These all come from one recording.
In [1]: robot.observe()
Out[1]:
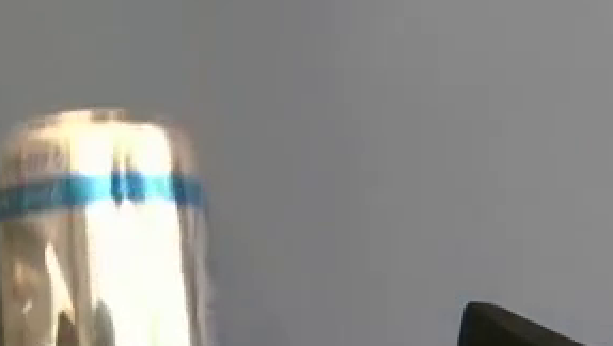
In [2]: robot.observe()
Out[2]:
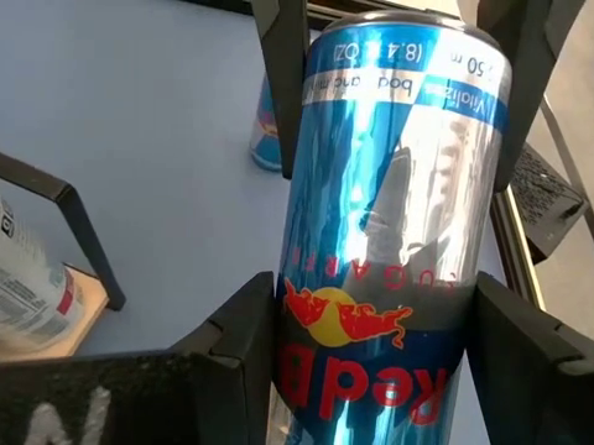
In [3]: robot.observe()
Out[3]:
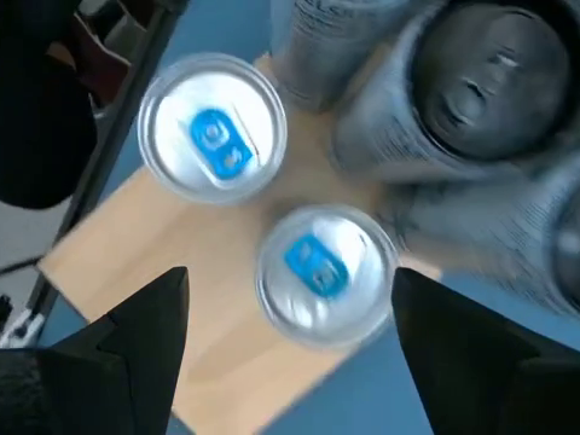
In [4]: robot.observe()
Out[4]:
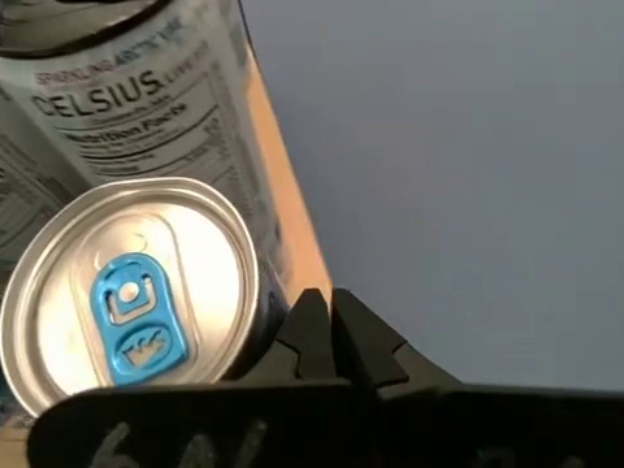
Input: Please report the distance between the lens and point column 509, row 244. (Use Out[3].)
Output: 0.135 m.
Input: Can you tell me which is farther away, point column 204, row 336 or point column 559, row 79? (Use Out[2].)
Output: Point column 559, row 79.
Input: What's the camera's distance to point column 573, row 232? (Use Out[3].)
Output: 0.121 m.
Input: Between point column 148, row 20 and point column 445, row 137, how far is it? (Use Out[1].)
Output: 0.092 m.
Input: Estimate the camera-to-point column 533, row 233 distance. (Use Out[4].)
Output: 0.238 m.
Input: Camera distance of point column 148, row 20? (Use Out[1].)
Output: 0.195 m.
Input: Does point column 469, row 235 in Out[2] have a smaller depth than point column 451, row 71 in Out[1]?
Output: Yes.
